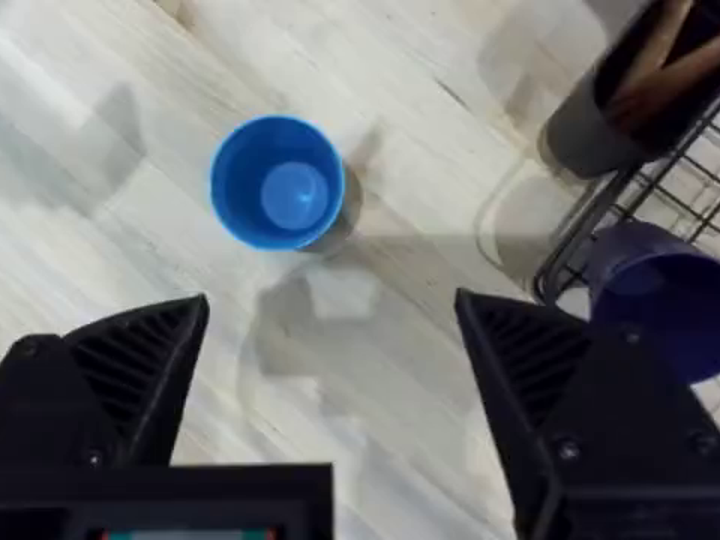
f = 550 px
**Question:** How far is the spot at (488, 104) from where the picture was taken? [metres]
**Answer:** Around 0.403 m.

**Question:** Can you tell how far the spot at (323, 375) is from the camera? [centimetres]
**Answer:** Around 41.0 cm.

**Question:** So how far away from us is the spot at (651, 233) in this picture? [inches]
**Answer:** Around 13.3 in.

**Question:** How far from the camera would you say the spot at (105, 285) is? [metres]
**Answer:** Around 0.404 m.

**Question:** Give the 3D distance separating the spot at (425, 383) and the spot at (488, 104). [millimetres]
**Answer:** Around 209 mm.

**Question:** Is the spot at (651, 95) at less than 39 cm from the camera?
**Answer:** Yes.

